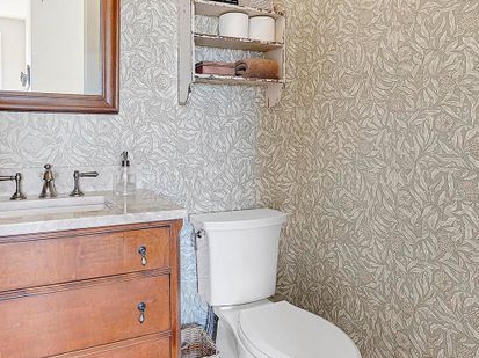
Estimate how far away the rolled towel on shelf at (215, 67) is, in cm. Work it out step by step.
Edge pixels: (194, 67), (236, 69)
Real span: about 18.5 cm
Span in the image = sqrt((236 - 194)^2 + (69 - 67)^2) = 42 px
Focal length: about 390 px
Depth = focal length * real span / span in the image = 390 * 18.5 / 42 = 171.8 cm
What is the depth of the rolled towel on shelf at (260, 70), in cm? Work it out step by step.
Edge pixels: (235, 66), (280, 70)
Real span: about 20.8 cm
Span in the image = sqrt((280 - 235)^2 + (70 - 66)^2) = 45 px
Depth = focal length * real span / span in the image = 390 * 20.8 / 45 = 180.3 cm
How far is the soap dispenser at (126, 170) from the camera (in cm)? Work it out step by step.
Edge pixels: (125, 150), (125, 196)
Real span: about 18.1 cm
Span in the image = 196 - 150 = 46 px
Depth = focal length * real span / span in the image = 390 * 18.1 / 46 = 153.5 cm
